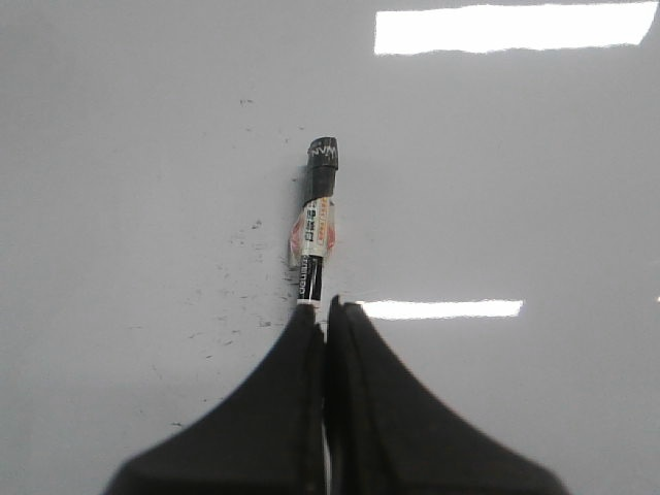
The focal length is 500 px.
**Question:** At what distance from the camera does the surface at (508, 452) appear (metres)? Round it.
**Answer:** about 0.07 metres

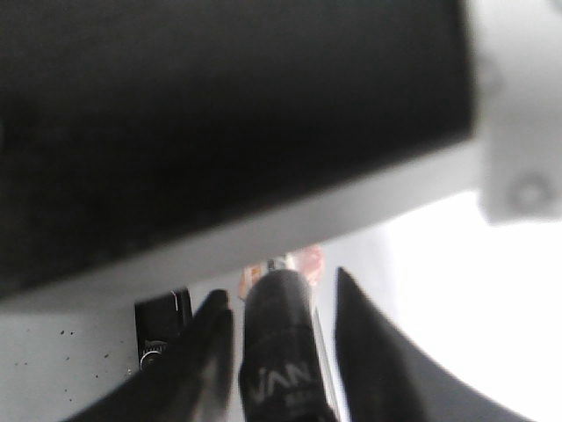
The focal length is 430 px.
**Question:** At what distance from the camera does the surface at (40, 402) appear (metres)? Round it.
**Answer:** about 0.58 metres

